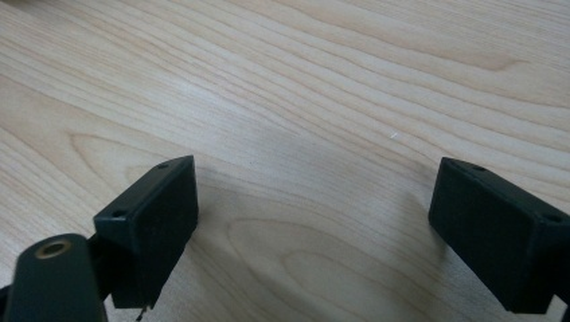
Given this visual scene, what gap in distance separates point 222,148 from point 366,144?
0.187 ft

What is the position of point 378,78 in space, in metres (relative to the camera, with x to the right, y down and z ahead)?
(0.042, -0.037, 0.131)

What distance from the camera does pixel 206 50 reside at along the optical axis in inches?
5.52

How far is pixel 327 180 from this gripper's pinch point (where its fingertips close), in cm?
0.8

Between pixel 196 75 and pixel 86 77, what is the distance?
0.05 m

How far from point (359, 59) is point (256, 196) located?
81 millimetres

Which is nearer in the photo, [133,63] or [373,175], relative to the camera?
[373,175]

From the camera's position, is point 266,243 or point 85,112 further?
point 85,112

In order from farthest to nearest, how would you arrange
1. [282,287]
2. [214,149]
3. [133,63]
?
[133,63], [214,149], [282,287]

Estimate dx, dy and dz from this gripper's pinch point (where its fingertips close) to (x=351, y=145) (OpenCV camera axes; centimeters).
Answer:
(1.8, -1.3, 0.3)

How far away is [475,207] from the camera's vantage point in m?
0.07

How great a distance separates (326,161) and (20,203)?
114 mm

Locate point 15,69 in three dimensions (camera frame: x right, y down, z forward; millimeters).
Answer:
(-126, -43, 136)

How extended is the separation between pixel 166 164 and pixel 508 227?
88mm

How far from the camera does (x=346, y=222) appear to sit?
0.336ft

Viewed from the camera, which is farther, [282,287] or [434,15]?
[434,15]

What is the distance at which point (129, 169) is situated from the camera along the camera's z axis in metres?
0.11

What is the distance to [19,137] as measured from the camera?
0.391ft

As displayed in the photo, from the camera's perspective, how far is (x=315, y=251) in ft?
0.32

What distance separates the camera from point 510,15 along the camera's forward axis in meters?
0.15

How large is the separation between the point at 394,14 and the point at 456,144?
0.08 meters

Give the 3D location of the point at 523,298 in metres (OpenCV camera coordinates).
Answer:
(0.052, 0.030, 0.063)

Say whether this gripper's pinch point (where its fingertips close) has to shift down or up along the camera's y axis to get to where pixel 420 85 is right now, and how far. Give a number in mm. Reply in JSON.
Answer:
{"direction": "up", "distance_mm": 40}

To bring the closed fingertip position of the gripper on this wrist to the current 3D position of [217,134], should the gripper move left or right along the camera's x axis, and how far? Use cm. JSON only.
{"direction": "left", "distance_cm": 3.6}

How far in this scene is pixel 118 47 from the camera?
0.465 ft

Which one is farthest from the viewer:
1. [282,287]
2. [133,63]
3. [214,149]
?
[133,63]

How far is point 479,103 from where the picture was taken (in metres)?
0.12
